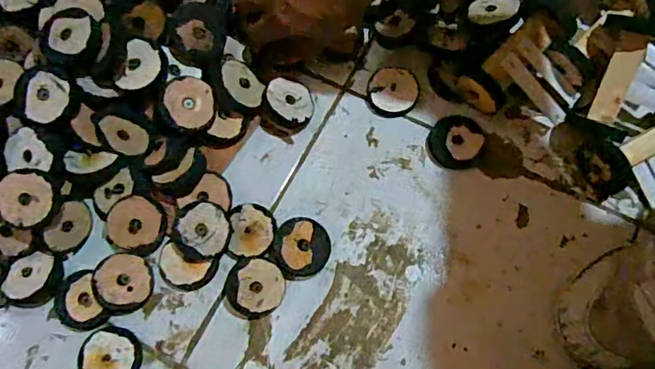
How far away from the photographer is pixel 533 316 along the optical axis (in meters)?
0.449

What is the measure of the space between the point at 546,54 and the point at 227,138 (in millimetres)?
299

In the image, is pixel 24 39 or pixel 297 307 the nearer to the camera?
pixel 297 307

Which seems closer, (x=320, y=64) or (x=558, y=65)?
(x=558, y=65)

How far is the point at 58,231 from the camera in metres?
0.453

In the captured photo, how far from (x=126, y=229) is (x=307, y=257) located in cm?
16.1

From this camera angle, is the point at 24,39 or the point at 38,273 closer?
the point at 38,273

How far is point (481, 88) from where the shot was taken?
50.0 cm

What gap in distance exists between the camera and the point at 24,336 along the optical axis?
0.456m

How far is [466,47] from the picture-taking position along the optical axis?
497mm

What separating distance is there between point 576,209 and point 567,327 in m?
0.119

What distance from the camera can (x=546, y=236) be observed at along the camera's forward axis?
1.550 feet

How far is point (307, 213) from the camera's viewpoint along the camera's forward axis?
0.483 meters

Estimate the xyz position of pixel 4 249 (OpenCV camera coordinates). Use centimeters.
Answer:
(-27.7, 5.5, 44.8)

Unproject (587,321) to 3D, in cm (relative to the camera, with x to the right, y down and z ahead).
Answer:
(20.5, 10.8, 41.1)

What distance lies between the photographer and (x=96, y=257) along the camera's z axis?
46.5 cm

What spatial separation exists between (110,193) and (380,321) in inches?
10.51

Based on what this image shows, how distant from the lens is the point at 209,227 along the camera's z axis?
0.455 meters

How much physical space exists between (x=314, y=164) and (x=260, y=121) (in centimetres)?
7.1

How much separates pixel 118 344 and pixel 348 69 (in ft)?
1.095

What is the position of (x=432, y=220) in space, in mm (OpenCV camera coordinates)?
(97, 33, 483)
